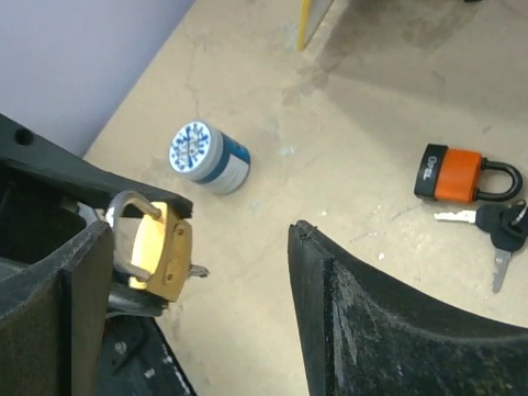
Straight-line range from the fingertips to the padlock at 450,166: 30.2cm.
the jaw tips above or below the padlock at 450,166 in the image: Below.
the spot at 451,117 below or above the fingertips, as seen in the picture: Above.
